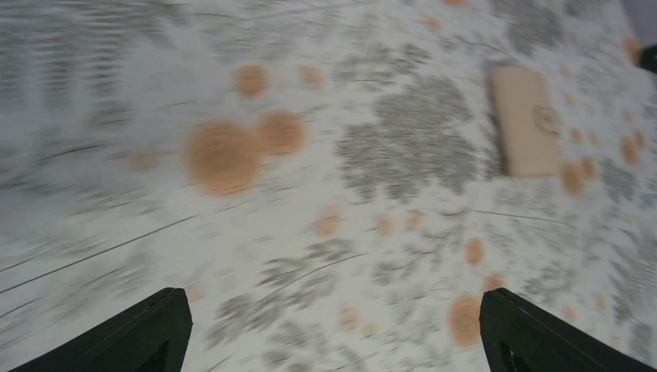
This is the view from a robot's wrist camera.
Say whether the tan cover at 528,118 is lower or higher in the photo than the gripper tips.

higher

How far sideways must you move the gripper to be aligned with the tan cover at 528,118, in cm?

18.3 cm to the right

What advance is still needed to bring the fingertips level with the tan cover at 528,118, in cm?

24.4 cm

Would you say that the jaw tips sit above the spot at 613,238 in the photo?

no

